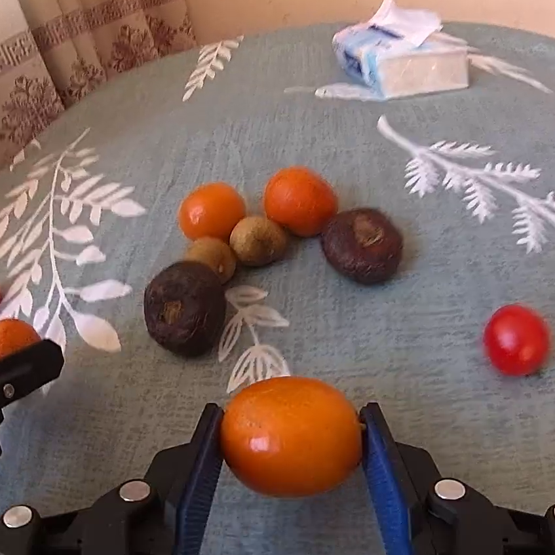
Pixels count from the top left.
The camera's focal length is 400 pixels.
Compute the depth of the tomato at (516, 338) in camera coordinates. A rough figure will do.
13 cm
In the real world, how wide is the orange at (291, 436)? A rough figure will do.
4 cm
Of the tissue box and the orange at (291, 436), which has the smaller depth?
The orange
